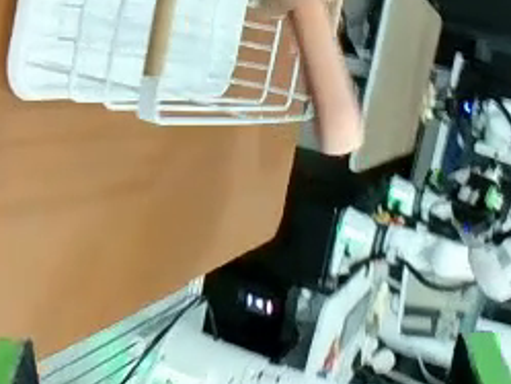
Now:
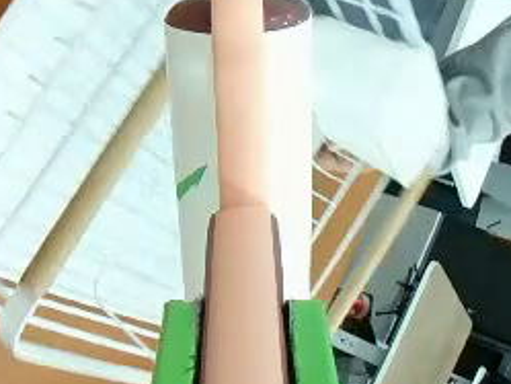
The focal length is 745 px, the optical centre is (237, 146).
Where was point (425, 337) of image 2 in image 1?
[403, 39]
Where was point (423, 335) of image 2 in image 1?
[401, 38]
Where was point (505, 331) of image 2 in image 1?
[473, 19]
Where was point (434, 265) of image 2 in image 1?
out of view
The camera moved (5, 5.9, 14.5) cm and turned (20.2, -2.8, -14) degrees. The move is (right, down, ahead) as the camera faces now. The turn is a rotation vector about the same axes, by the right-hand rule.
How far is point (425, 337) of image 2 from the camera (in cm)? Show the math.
Match in image 1: (403, 39)
Lens distortion: too large to triangulate
Depth by eye ≈ 214.0 cm
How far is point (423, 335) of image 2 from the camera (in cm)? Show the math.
Match in image 1: (401, 38)
Lens distortion: too large to triangulate
Depth by eye ≈ 210.6 cm
